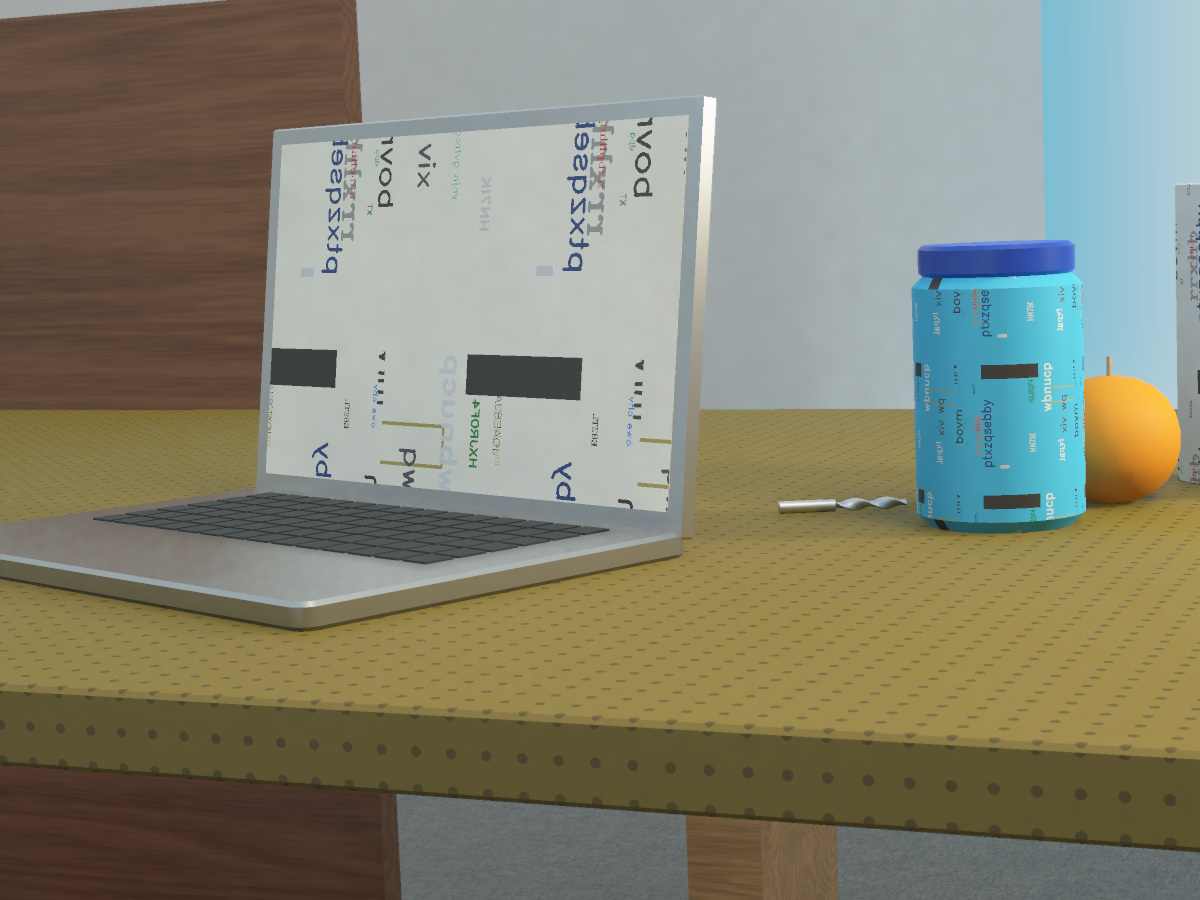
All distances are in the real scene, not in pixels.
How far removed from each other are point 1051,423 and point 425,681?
39.7 cm

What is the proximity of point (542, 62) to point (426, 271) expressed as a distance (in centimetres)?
407.7

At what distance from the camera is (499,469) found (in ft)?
3.69

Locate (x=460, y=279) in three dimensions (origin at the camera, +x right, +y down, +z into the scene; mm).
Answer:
(-71, -86, 1149)

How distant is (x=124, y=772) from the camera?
799mm

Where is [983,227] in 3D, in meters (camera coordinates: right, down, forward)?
(1.066, -0.618, 6.317)

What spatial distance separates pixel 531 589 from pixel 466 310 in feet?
0.73

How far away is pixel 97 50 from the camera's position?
230.0cm

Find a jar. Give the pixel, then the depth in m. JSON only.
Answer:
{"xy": [999, 386], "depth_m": 1.060}

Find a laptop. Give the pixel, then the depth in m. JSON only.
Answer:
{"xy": [445, 375], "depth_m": 1.156}

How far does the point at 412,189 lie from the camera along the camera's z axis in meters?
1.18

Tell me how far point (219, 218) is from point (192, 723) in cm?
153.7

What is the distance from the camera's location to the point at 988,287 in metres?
1.06

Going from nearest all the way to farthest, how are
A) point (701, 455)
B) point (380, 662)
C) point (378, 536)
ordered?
1. point (380, 662)
2. point (378, 536)
3. point (701, 455)

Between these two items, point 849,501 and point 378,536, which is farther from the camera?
point 849,501

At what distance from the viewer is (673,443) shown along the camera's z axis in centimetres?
104.2

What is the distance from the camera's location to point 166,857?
2383 mm

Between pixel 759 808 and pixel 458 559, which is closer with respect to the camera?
pixel 759 808

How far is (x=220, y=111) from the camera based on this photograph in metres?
2.25
